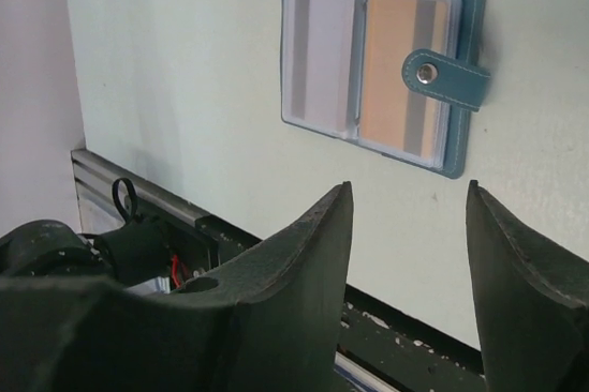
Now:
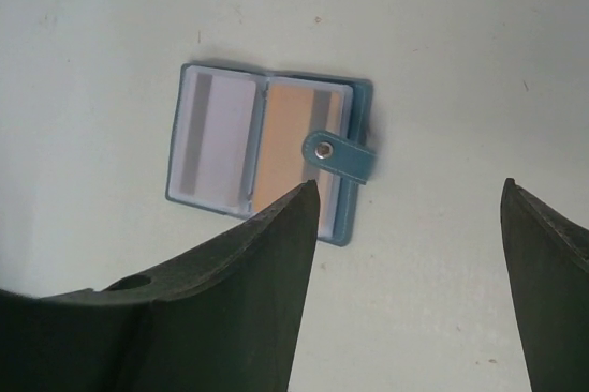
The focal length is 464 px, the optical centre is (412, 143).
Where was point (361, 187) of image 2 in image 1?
[473, 114]
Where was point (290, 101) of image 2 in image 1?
[391, 14]
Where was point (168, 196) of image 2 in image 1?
[283, 119]
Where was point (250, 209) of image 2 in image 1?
[357, 136]
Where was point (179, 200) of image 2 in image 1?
[293, 123]
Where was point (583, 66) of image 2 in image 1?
out of view
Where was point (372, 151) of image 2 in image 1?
[486, 71]
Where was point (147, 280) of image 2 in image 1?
on the gripper
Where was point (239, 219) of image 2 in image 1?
[349, 143]
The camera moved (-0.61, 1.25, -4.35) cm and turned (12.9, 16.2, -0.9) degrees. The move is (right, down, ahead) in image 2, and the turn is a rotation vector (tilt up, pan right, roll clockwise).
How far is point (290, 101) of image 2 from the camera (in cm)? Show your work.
Same point in image 1: (391, 14)
Lens distortion: small
Corrected for the turn = (391, 14) rotated by (-12.9, -16.2, 0.9) degrees = (258, 117)
Parallax in x = 258 - 290 = -32 px
Pixels from centre = 258 - 412 = -154 px
Depth = (focal length * move right - pixels from centre * move ahead) / parallax = (464 * (-0.61) - (-154) * (-4.35)) / (-32) = (-283.04 - 669.9) / (-32) = -952.94 / (-32) = 29.8 cm
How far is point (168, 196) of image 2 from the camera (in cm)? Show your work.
Same point in image 1: (283, 119)
Lens distortion: small
Corrected for the turn = (283, 119) rotated by (-12.9, -16.2, 0.9) degrees = (121, 225)
Parallax in x = 121 - 168 = -47 px
Pixels from centre = 121 - 412 = -291 px
Depth = (focal length * move right - pixels from centre * move ahead) / parallax = (464 * (-0.61) - (-291) * (-4.35)) / (-47) = (-283.04 - 1265.85) / (-47) = -1548.89 / (-47) = 33.0 cm
